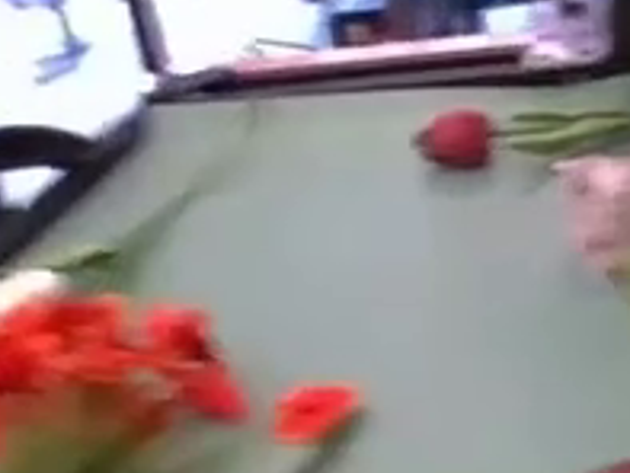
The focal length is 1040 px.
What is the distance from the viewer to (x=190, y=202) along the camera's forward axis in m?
0.650

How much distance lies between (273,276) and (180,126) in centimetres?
26.8

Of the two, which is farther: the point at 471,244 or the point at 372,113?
the point at 372,113

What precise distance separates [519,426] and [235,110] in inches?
18.10

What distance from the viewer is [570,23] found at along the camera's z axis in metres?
0.777

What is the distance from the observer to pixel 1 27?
485.6cm

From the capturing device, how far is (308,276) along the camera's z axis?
0.534 metres

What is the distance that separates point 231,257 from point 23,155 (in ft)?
0.677

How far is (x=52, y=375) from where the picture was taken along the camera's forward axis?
39.7 cm

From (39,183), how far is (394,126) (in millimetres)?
239

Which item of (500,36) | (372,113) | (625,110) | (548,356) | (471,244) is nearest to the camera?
(548,356)

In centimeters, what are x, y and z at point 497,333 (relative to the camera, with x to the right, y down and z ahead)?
(8.0, 4.2, 44.5)

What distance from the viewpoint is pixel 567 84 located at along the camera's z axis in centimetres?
71.0

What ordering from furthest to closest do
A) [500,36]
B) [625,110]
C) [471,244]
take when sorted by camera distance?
[500,36] → [625,110] → [471,244]

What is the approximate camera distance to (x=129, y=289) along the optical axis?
556 mm

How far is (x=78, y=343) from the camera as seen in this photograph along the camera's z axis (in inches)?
15.92

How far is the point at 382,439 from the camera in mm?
391

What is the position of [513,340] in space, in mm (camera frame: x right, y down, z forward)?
(85, 44, 437)

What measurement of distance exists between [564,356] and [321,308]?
0.129m

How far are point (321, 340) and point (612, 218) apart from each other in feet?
0.471

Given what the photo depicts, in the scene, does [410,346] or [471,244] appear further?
[471,244]

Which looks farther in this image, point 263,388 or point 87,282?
point 87,282

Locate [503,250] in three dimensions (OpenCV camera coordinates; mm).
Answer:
(95, 7, 515)
